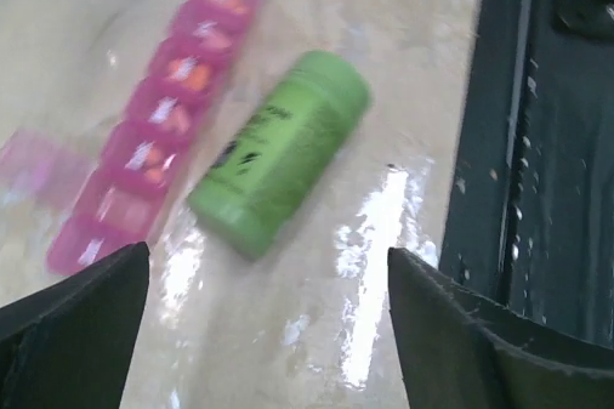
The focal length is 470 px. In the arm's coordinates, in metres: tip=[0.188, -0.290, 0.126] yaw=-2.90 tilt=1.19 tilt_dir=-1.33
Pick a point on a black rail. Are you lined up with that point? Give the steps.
Black rail: at (552, 130)
Going straight down, the gripper lands at: (274, 299)
Error right in the image: about 0.175 m
Error up in the image: about 0.103 m
Image right, in the arm's axes = (cos(yaw), sin(yaw)) = (cos(-2.90), sin(-2.90)) = (-0.971, -0.239)
Image up, in the arm's axes = (-sin(yaw), cos(yaw)) = (0.239, -0.971)
Move = error right * image right + error up * image up = 0.175 * (-0.971, -0.239) + 0.103 * (0.239, -0.971) = (-0.145, -0.142) m
New position = tip + move = (0.188, -0.290) + (-0.145, -0.142) = (0.043, -0.432) m
Distance to move = sqrt((-0.145)^2 + (-0.142)^2) = 0.203 m
Lined up (within 0.02 m)? 0.203 >= 0.02, so no
